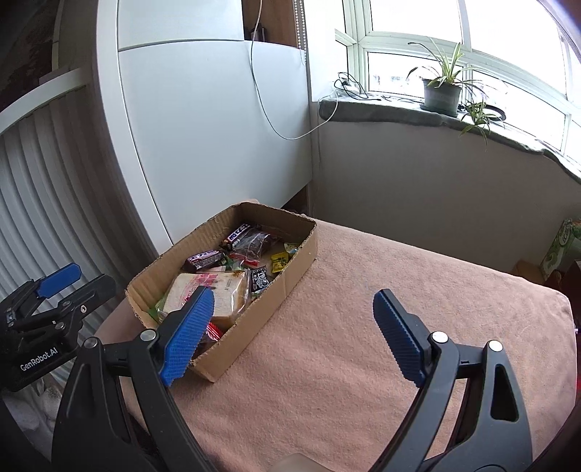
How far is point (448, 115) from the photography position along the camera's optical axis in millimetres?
519

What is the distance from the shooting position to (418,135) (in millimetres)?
571

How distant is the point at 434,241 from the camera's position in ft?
2.357

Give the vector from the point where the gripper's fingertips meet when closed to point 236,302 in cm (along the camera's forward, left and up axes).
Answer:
(11.3, 6.5, -4.8)

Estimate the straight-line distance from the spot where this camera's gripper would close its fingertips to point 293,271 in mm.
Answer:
152

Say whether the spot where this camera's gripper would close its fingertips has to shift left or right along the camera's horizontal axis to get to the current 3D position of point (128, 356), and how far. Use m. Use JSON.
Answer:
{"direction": "left", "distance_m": 0.059}

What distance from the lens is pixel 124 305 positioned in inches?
11.37

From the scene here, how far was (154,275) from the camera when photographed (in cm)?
27.3

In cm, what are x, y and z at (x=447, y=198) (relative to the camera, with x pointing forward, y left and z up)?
(61.4, -52.3, 10.5)

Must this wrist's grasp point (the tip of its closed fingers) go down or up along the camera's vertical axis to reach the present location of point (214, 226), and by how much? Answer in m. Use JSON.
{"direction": "up", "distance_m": 0.042}

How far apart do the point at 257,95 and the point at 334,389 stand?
23.40 inches

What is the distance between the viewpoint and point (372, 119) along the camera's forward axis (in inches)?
24.59

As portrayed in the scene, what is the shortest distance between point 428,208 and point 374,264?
0.507 m

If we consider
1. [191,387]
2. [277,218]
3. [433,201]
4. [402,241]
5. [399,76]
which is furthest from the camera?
[399,76]

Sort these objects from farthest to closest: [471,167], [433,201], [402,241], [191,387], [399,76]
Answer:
1. [399,76]
2. [402,241]
3. [433,201]
4. [471,167]
5. [191,387]

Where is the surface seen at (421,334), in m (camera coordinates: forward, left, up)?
(0.068, -0.049, -0.040)

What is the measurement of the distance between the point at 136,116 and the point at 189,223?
23.7 cm

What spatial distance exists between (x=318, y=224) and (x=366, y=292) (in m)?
0.171

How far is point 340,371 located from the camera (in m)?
0.203

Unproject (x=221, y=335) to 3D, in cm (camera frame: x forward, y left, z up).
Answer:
(19.5, 6.9, -10.5)

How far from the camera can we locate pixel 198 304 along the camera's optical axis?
92mm

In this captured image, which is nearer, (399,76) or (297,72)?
(297,72)

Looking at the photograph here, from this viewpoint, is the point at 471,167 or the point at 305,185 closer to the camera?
the point at 471,167

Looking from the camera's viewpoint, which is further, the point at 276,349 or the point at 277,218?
the point at 277,218

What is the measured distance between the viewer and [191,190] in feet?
1.326

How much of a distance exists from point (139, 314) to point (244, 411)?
0.541 ft

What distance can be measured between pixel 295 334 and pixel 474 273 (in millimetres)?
306
